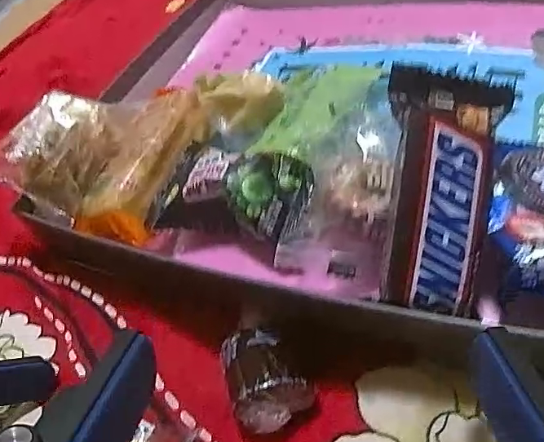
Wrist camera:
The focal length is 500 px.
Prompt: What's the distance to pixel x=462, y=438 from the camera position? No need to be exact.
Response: About 13 cm.

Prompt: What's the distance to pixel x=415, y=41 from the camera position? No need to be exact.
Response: About 26 cm.

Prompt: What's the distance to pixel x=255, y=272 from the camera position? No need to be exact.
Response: About 20 cm.

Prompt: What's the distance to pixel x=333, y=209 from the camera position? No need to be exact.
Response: About 17 cm.

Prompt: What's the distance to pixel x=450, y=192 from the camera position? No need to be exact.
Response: About 14 cm.

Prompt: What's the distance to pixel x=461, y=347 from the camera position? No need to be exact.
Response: About 13 cm.

